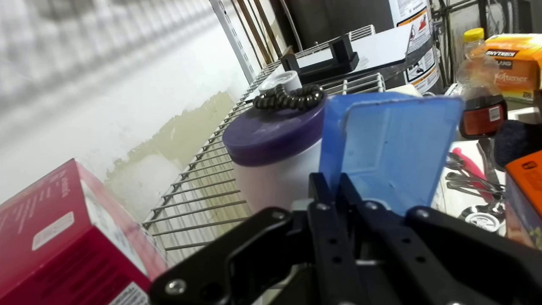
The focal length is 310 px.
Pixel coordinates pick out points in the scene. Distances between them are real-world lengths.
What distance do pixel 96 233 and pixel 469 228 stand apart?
5.05 inches

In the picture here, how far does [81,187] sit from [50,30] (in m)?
0.31

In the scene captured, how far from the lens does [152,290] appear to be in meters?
0.08

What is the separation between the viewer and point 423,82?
1100mm

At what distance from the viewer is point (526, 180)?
0.24 metres

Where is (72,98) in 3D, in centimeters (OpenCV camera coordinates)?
(-23.4, -6.5, 36.4)

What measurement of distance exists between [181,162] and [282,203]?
0.32 metres

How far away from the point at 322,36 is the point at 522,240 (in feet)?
3.31

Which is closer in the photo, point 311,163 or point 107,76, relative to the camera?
point 311,163

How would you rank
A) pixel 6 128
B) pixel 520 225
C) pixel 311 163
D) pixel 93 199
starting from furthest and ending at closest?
1. pixel 6 128
2. pixel 520 225
3. pixel 311 163
4. pixel 93 199

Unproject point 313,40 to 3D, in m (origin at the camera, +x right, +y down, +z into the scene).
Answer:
(0.151, -0.424, 1.158)

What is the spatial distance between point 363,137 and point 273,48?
874 mm

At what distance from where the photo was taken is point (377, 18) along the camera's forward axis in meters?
1.01

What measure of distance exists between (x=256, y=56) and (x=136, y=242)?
0.76 meters

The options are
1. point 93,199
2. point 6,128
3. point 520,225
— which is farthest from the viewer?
point 6,128

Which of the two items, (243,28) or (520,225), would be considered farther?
(243,28)

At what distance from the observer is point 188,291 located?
0.08 m

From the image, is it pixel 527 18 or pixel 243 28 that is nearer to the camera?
pixel 243 28

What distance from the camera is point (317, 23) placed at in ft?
3.65

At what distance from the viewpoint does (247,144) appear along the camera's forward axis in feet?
0.71

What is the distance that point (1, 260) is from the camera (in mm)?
111

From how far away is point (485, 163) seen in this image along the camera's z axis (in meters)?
0.66

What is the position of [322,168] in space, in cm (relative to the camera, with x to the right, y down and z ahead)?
(2.8, 0.8, 17.5)
